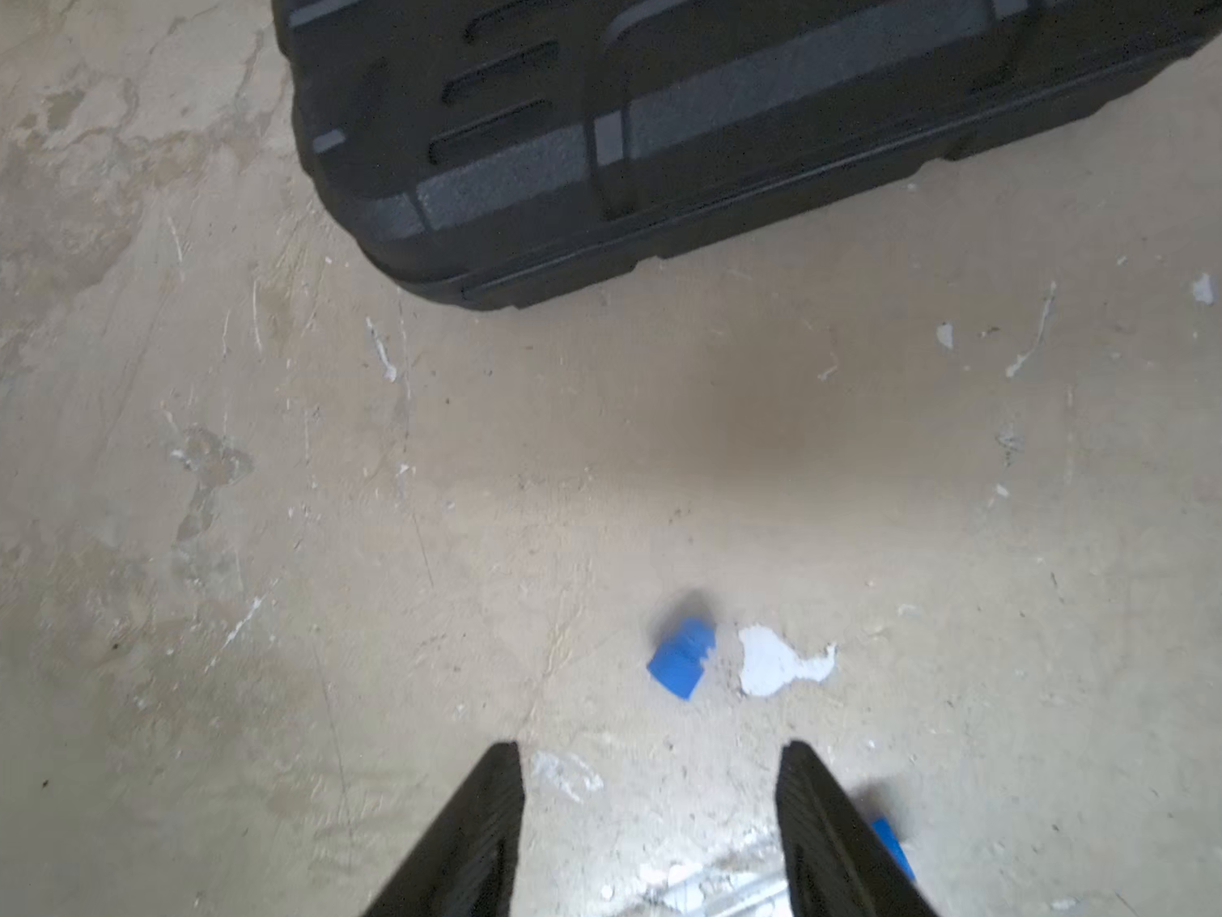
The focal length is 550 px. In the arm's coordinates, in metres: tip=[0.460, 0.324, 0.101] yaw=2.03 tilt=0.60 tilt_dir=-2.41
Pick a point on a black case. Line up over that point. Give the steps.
Black case: at (538, 135)
Where the gripper would land: (691, 671)
Gap right in the picture ≈ -0.030 m
Gap up in the picture ≈ 0.125 m
Picture right, in the arm's axes = (cos(yaw), sin(yaw)) = (cos(2.03), sin(2.03)) = (-0.443, 0.896)
Picture up, in the arm's axes = (-sin(yaw), cos(yaw)) = (-0.896, -0.443)
Move = gap right × picture right + gap up × picture up = -0.030 × (-0.443, 0.896) + 0.125 × (-0.896, -0.443) = (-0.099, -0.082) m
Goal = tip + move = (0.460, 0.324) + (-0.099, -0.082) = (0.361, 0.242) m
Distance to move = √((-0.099)² + (-0.082)²) = 0.129 m
Lined up before the move (within 0.02 m)? 0.129 ≥ 0.02, so no
